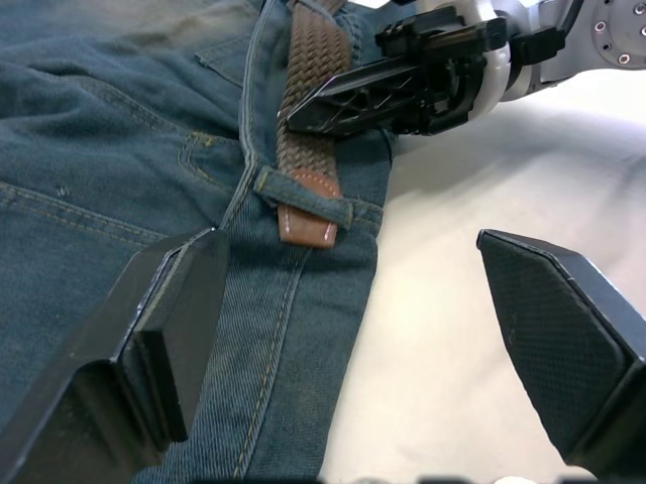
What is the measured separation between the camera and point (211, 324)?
84 millimetres

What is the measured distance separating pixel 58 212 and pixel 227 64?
0.489 feet

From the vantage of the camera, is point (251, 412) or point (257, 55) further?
point (257, 55)

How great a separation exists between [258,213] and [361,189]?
54 mm

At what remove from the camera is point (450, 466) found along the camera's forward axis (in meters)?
0.135

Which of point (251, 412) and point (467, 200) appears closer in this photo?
point (251, 412)

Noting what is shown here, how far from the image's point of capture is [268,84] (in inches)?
8.77

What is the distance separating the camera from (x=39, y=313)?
0.155m

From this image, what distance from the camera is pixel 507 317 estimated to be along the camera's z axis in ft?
0.291

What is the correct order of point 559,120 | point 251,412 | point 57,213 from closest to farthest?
point 251,412 → point 57,213 → point 559,120

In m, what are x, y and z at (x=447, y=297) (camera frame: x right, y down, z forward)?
(0.056, 0.025, 0.179)

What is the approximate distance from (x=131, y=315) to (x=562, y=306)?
7.1 cm

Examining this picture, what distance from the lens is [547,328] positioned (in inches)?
2.89

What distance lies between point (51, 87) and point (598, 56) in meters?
0.298

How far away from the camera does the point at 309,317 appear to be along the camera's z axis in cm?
15.8

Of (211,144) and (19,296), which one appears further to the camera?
(211,144)

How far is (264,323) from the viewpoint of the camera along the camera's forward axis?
6.09 inches

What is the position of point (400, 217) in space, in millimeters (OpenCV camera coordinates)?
(41, -13, 212)

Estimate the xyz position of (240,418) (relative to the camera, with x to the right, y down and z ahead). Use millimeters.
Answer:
(-28, 60, 134)

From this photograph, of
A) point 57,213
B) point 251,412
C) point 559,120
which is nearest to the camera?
point 251,412

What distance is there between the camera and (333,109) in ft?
0.627

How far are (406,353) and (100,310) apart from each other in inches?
4.99

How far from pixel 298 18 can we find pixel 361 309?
169mm
